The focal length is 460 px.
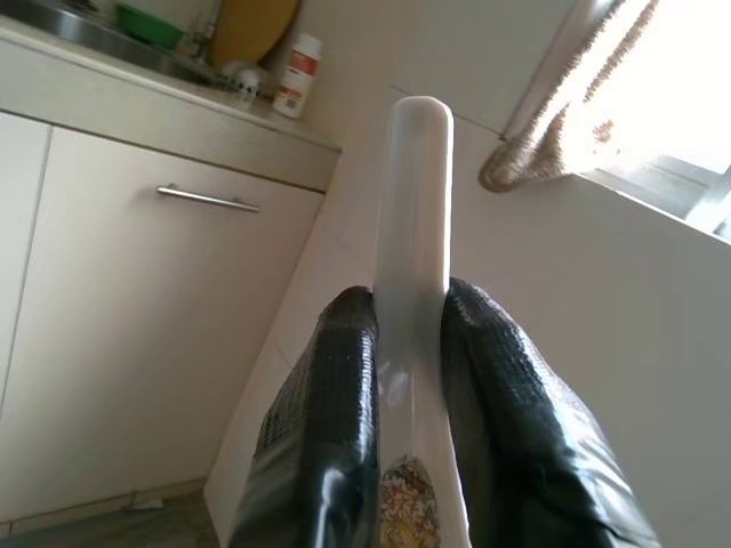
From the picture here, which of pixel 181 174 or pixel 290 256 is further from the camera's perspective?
pixel 290 256

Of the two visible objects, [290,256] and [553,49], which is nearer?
[553,49]

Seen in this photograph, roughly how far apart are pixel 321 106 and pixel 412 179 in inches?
29.85

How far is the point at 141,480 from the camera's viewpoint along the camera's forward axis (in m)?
0.91

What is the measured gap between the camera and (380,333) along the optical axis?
9.3 cm

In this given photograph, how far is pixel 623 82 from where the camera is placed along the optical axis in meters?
0.46

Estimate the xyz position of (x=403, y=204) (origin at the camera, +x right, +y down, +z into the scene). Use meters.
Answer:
(0.008, -0.013, 0.097)

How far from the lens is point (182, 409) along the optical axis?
86.9 cm

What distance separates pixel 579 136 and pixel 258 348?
670 mm

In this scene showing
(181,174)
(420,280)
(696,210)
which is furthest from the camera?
(181,174)

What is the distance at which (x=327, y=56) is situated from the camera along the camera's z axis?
80.4 cm

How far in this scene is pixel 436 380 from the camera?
92 millimetres

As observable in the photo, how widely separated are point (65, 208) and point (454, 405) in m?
0.64

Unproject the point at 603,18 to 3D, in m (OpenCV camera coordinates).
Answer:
(0.236, -0.245, 0.453)

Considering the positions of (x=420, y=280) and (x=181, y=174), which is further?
(x=181, y=174)

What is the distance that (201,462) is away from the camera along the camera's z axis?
0.97m

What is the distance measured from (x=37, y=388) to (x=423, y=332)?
80.8 centimetres

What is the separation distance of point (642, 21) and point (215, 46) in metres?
0.83

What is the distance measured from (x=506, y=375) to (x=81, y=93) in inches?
23.97

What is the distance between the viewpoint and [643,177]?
19.29 inches

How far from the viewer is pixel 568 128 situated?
0.45 metres

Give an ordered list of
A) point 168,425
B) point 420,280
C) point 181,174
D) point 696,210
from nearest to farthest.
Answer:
point 420,280, point 696,210, point 181,174, point 168,425

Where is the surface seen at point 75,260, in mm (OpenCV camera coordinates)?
(-391, -7, 617)
